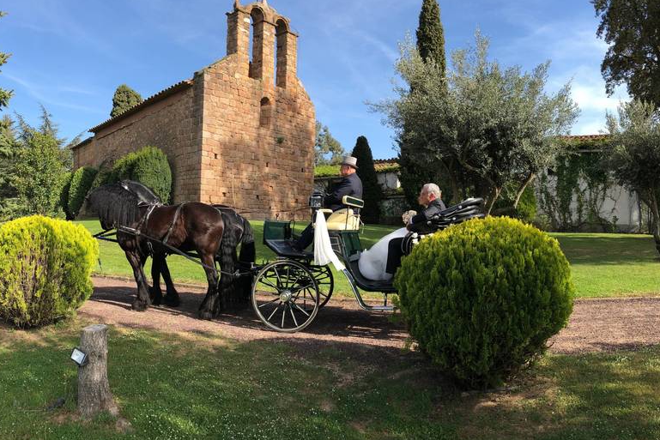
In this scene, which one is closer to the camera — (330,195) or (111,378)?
(111,378)

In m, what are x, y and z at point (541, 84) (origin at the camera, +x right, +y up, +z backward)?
(6.32, 4.04, -13.68)

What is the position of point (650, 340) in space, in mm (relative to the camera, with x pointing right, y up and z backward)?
(3635, -1367, -5276)

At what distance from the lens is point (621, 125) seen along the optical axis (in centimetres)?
1468

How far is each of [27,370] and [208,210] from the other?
300 centimetres

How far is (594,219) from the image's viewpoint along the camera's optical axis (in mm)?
23817

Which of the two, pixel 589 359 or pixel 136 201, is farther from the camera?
pixel 136 201

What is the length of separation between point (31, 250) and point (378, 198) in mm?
21867

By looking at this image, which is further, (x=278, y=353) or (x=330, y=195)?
(x=330, y=195)

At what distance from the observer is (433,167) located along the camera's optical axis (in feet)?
50.7

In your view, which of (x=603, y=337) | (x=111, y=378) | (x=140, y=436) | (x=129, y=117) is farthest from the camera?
(x=129, y=117)

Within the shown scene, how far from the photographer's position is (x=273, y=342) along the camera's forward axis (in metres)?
5.53

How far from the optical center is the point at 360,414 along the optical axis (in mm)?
3802

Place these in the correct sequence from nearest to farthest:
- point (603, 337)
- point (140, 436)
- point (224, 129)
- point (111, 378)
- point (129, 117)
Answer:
point (140, 436) → point (111, 378) → point (603, 337) → point (224, 129) → point (129, 117)

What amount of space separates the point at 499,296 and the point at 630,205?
24.1 m

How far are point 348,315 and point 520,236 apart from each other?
384 centimetres

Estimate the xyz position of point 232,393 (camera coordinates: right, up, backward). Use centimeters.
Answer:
(-83, -148, -412)

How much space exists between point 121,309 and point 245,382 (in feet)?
12.0

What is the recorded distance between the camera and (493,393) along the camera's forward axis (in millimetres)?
3947

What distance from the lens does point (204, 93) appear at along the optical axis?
18940 mm

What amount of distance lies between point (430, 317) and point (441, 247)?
0.58 meters

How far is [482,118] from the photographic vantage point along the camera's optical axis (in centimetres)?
1313

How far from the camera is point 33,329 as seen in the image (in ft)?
19.7
